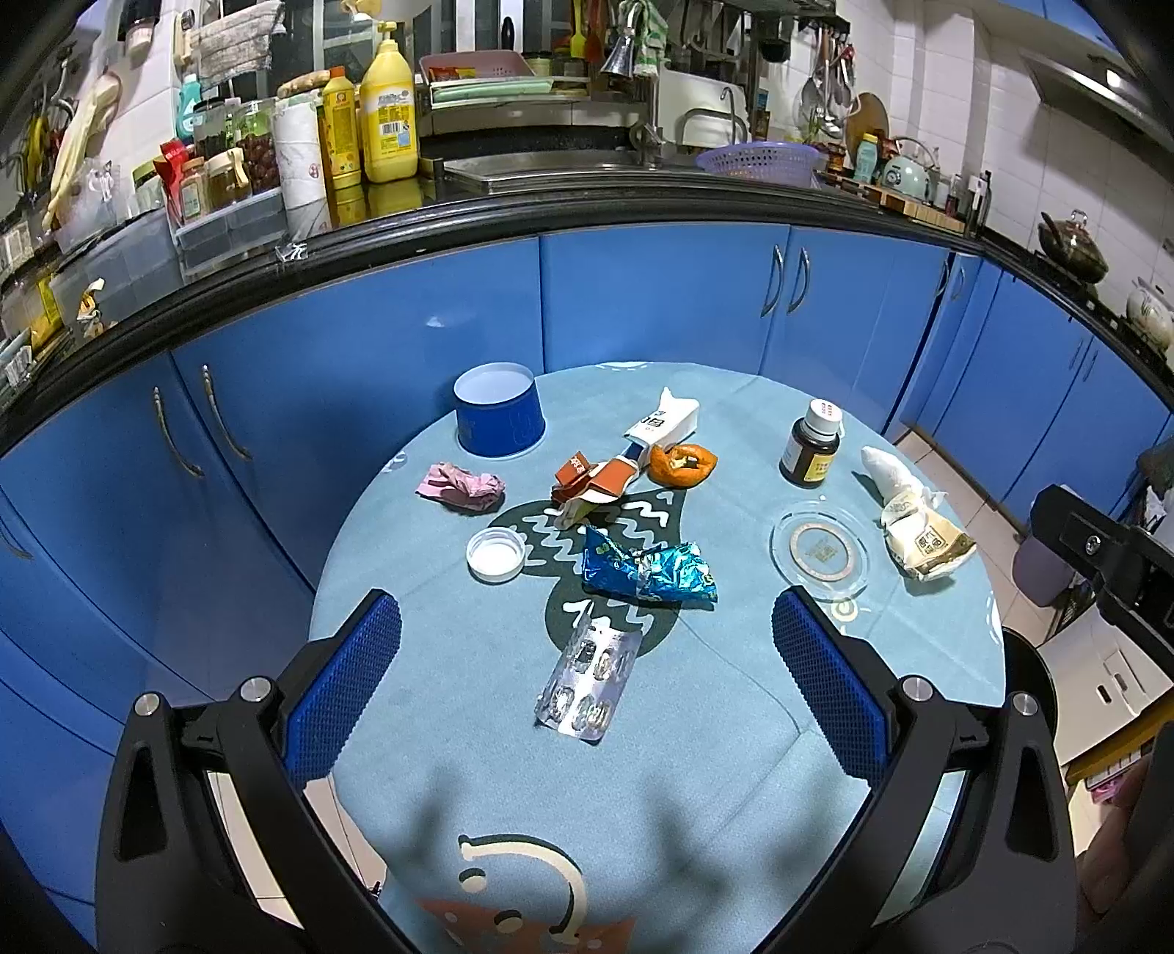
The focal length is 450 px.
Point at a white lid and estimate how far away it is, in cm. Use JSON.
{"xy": [497, 555], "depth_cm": 30.5}
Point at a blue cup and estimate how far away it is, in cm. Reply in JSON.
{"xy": [500, 409], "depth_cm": 35.6}
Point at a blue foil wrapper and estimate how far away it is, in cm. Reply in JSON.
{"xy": [648, 574], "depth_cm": 27.2}
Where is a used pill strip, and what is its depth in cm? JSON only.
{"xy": [589, 679], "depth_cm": 24.4}
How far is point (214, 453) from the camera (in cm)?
34.4
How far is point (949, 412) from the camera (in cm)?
122.4
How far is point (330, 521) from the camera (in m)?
0.477
